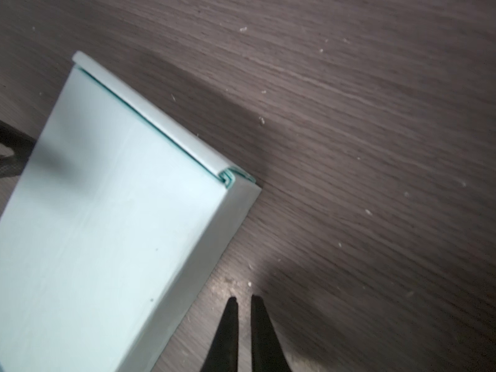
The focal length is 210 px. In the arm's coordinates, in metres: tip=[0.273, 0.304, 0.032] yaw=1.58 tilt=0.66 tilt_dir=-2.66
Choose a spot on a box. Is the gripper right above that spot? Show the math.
Box: at (129, 204)
Where the gripper would land: (242, 306)
Error right in the image: about -0.043 m
Error up in the image: about 0.043 m
Image right, in the arm's axes = (cos(yaw), sin(yaw)) = (cos(1.58), sin(1.58)) = (-0.009, 1.000)
Image up, in the arm's axes = (-sin(yaw), cos(yaw)) = (-1.000, -0.009)
Move = error right * image right + error up * image up = -0.043 * (-0.009, 1.000) + 0.043 * (-1.000, -0.009) = (-0.043, -0.043) m
New position = tip + move = (0.273, 0.304) + (-0.043, -0.043) = (0.230, 0.261) m
Distance to move = sqrt((-0.043)^2 + (-0.043)^2) = 0.061 m
Lined up (within 0.02 m)? 0.061 >= 0.02, so no
